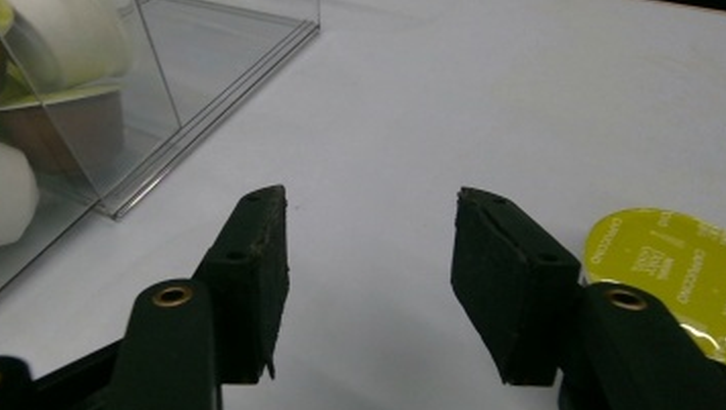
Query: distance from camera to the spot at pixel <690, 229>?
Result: Roughly 13.5 cm from the viewpoint.
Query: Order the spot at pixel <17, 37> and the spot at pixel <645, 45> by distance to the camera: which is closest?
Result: Closer: the spot at pixel <17, 37>
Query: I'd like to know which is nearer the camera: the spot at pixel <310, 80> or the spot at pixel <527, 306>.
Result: I'd say the spot at pixel <527, 306>.
